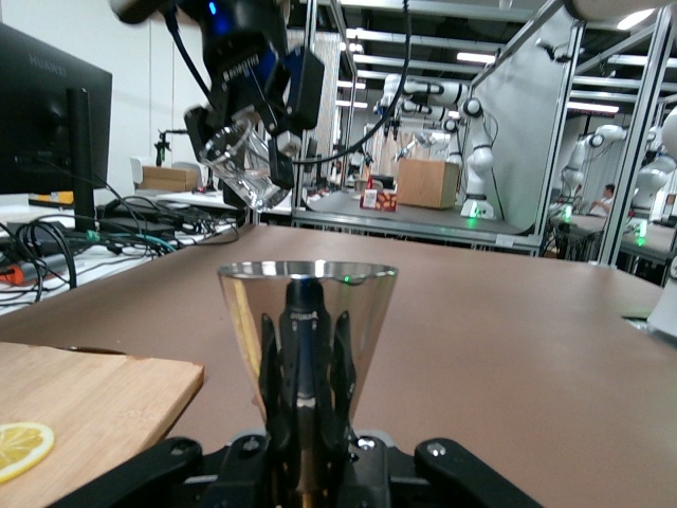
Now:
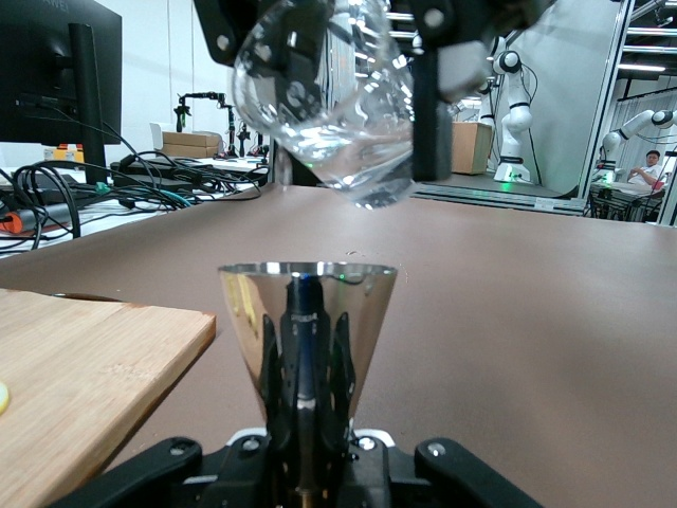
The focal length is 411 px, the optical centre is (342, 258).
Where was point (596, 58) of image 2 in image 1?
[546, 109]
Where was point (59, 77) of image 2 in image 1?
[55, 134]
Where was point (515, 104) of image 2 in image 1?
[478, 146]
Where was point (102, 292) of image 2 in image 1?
[105, 344]
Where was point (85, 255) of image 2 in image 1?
[84, 307]
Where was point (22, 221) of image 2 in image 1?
[23, 273]
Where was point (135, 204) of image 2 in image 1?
[122, 250]
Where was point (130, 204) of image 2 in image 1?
[117, 250]
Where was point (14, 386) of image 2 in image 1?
[55, 429]
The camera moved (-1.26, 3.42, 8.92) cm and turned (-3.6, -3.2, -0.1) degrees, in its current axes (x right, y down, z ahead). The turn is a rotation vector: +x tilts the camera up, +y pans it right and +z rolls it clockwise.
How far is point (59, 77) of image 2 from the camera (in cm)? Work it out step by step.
Match in image 1: (55, 134)
Lens distortion: small
Corrected for the turn = (55, 134) rotated by (3.6, 3.2, 0.1) degrees = (83, 110)
Parallax in y = 110 - 77 = 33 px
Pixels from centre = 110 - 258 = -148 px
Depth = (focal length · move down - pixels from centre · move ahead) / parallax = (411 · 3.42 - (-148) · 8.92) / 33 = (1405.62 - (-1320.16)) / 33 = 2725.78 / 33 = 82.6 cm
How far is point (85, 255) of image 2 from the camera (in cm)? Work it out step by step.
Match in image 1: (84, 307)
Lens distortion: small
Corrected for the turn = (84, 307) rotated by (3.6, 3.2, 0.1) degrees = (116, 279)
Parallax in x = 116 - 85 = 31 px
Pixels from centre = 116 - 342 = -226 px
Depth = (focal length · move right - pixels from centre · move ahead) / parallax = (411 · (-1.26) - (-226) · 8.92) / 31 = (-517.86 - (-2015.92)) / 31 = 1498.06 / 31 = 48.3 cm
